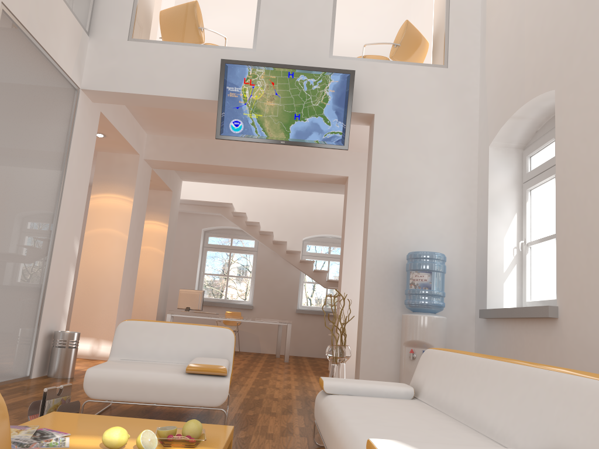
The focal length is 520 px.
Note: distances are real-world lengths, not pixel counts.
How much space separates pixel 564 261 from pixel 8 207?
437 cm

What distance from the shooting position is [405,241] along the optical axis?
5.31 meters

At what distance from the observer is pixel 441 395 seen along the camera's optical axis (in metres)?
2.68

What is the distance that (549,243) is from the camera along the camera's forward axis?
198 inches

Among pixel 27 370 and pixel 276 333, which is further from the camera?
pixel 276 333

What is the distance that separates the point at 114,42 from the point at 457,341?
15.7 ft

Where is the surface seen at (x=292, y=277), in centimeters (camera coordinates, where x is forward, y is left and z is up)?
(1160, 15, -118)

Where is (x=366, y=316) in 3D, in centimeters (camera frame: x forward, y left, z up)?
(516, -67, -92)

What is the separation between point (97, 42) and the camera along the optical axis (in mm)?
5631

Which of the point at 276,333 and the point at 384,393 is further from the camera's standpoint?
the point at 276,333

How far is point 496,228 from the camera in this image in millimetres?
5038

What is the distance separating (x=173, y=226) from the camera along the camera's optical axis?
10.2m

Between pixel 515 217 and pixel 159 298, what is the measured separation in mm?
6698

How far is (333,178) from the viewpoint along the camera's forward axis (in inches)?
319

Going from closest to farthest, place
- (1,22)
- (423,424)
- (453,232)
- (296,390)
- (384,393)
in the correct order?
(423,424) → (384,393) → (1,22) → (453,232) → (296,390)

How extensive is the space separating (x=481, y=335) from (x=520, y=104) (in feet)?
7.10

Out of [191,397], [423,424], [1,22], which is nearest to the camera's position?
[423,424]

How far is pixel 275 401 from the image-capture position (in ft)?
15.9

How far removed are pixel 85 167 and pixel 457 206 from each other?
4.10 metres

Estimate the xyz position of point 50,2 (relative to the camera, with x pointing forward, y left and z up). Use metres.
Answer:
(4.75, 2.28, 2.03)

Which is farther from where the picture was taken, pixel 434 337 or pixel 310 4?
pixel 310 4

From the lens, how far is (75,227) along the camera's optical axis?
5686 millimetres

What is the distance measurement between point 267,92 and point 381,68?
1.30 meters
